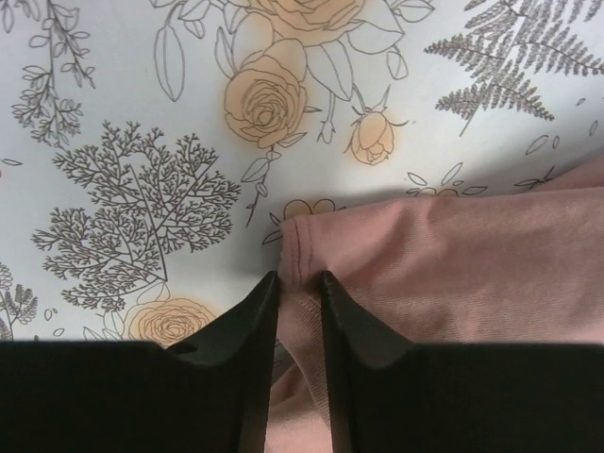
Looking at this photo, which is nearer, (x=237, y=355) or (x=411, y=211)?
(x=237, y=355)

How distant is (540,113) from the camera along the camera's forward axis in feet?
0.450

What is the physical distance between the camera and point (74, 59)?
0.103 meters

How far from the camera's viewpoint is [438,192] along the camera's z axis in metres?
0.148

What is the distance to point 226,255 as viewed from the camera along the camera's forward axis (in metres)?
0.147

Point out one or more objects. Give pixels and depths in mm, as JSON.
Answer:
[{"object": "pink t-shirt", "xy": [443, 264], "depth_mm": 133}]

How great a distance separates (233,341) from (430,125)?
0.101m

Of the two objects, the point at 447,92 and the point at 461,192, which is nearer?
the point at 447,92

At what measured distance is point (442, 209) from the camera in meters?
0.140

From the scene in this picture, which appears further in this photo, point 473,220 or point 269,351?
point 473,220

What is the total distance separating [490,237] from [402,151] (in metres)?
0.044

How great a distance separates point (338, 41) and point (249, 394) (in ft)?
0.329

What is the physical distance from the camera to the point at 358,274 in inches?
5.42

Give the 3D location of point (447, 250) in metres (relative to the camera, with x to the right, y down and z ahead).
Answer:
(0.053, 0.007, 0.135)

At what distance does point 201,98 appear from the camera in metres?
0.115

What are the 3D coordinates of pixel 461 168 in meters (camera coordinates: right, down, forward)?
(0.062, -0.024, 0.144)

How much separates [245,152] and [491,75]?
0.088m

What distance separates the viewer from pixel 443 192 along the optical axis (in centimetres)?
14.8
